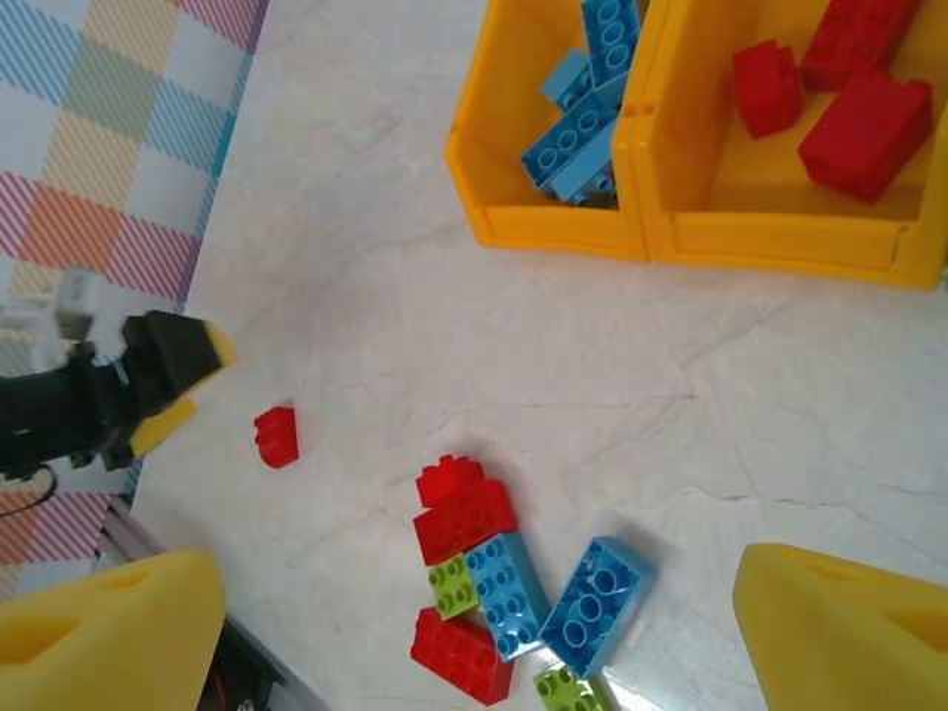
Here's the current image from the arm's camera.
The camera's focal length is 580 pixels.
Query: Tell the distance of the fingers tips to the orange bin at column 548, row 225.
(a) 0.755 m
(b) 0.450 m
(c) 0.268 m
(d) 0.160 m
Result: c
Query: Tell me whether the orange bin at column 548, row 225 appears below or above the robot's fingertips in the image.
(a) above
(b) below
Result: a
